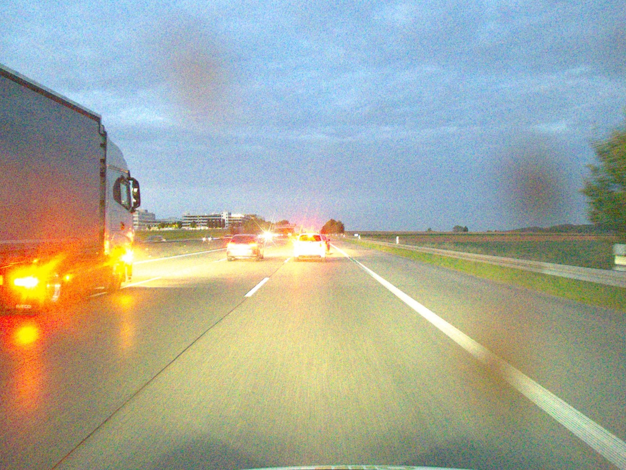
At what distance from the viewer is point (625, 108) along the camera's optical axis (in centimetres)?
1941

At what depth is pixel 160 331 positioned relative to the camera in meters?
9.96

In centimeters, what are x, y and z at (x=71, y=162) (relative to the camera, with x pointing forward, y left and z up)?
(1290, 488, 139)

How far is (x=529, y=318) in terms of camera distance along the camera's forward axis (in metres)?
11.5

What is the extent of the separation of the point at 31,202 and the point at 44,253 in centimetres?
96

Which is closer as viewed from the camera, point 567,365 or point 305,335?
point 567,365

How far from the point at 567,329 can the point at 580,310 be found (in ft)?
9.66

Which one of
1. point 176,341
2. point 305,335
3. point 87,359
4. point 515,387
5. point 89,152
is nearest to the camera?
point 515,387

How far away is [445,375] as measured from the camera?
689 cm

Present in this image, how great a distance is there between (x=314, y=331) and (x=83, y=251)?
20.8 feet

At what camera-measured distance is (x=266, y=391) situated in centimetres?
624

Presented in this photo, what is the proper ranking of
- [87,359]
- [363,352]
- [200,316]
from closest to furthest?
1. [87,359]
2. [363,352]
3. [200,316]

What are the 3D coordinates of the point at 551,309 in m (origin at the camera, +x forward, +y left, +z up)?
(12.85, -4.89, -1.46)

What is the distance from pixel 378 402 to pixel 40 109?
8817 millimetres

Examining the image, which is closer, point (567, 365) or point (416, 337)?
point (567, 365)

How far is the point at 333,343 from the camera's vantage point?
875 cm

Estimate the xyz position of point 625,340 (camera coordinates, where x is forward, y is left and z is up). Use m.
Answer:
(9.12, -4.57, -1.47)

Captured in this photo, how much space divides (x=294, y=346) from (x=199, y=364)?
1.63 metres

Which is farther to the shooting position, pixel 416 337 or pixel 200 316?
pixel 200 316

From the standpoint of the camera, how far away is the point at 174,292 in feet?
53.8

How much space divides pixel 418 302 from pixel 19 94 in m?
8.88

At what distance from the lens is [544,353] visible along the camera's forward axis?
8.09 meters

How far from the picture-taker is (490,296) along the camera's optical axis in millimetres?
15626
